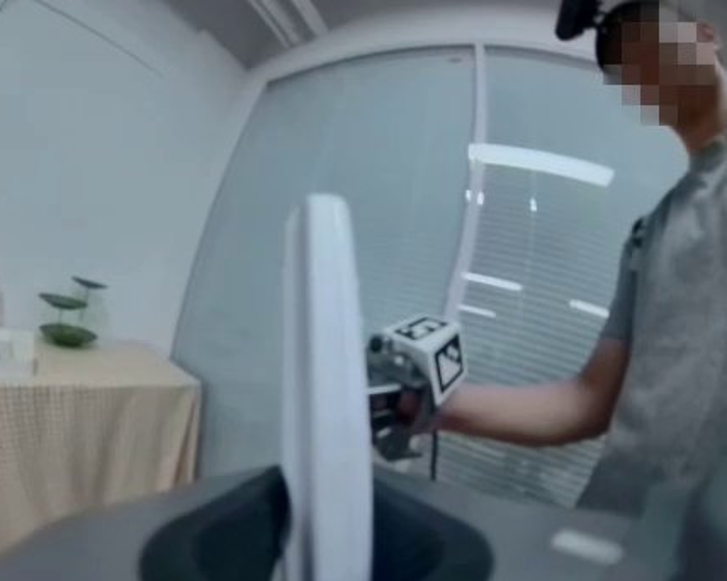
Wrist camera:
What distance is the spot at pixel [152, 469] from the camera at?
Around 595 millimetres.
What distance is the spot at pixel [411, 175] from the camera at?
Around 818 millimetres.
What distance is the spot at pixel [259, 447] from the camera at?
Around 710 millimetres.
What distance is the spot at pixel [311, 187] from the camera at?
Around 919 millimetres.
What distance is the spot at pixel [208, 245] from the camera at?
Around 1023 millimetres.
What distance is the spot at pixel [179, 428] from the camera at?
Around 704 millimetres.
